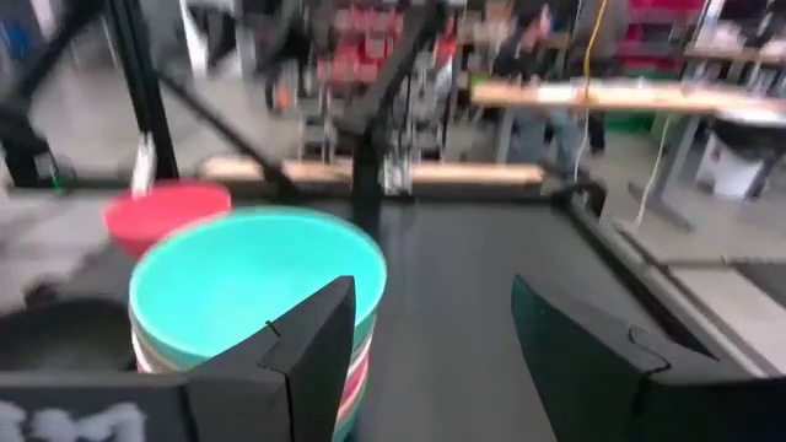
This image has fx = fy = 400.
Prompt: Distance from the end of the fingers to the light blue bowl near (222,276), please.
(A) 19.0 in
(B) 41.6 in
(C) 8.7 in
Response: C

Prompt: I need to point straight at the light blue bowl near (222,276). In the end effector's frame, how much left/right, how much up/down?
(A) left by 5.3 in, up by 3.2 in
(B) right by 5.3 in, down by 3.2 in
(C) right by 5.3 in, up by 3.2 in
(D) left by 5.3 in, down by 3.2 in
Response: D

